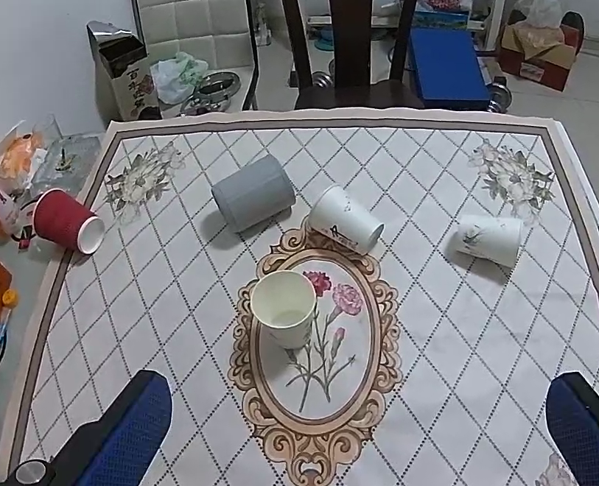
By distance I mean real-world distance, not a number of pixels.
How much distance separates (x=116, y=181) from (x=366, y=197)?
449 millimetres

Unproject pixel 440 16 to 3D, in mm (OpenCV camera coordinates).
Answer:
(640, -1084, 1894)

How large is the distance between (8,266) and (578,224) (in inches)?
38.47

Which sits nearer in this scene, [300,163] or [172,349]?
[172,349]

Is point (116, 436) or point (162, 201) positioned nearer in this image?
point (116, 436)

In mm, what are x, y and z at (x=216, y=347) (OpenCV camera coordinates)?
(-110, 135, 575)

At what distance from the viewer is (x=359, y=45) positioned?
1.305 meters

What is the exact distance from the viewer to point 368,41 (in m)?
1.292

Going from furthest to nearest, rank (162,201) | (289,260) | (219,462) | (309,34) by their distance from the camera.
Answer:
1. (309,34)
2. (162,201)
3. (289,260)
4. (219,462)

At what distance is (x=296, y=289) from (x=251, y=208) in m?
0.163

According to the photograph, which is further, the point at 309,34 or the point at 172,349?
the point at 309,34

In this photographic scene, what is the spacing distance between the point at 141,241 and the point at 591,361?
2.238 ft

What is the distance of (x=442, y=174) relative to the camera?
0.714 m

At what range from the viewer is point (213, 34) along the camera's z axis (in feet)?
4.670

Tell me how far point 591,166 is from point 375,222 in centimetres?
160.5

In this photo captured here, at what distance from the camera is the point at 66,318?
0.621 meters

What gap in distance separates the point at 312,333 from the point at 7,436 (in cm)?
47.6

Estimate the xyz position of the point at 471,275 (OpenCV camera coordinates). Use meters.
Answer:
(0.238, 0.045, 0.600)

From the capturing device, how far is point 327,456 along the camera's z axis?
1.576ft

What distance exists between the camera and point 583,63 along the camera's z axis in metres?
2.162

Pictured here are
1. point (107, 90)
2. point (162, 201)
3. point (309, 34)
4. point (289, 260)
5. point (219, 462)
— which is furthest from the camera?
point (309, 34)

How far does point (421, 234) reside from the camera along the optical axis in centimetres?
64.8

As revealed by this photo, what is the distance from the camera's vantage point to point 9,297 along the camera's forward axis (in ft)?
2.120
